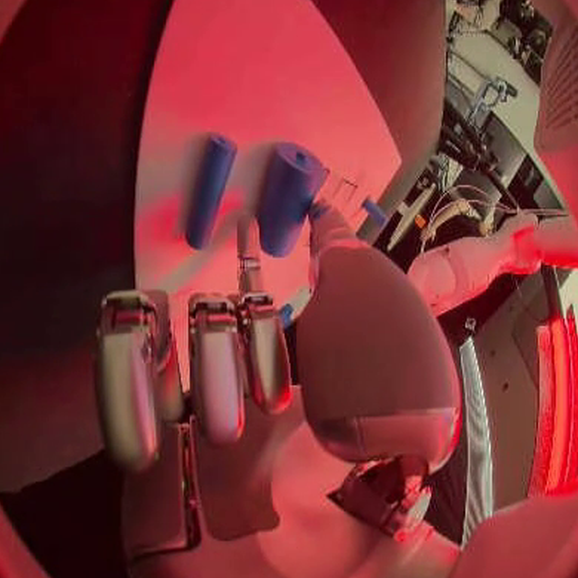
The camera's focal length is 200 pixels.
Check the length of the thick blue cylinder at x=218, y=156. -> 1.9 in
